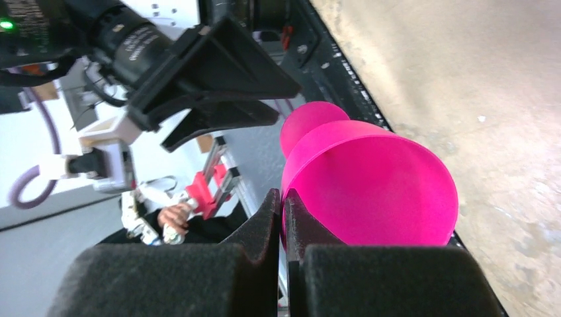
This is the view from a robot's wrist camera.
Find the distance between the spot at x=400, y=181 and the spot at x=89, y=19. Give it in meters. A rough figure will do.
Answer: 0.25 m.
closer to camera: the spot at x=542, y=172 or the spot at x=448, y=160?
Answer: The spot at x=542, y=172.
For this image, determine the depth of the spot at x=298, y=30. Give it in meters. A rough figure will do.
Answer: 0.46 m.
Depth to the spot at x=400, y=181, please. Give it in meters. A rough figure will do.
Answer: 0.16 m.
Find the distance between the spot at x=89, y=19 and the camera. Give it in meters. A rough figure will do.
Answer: 0.21 m.
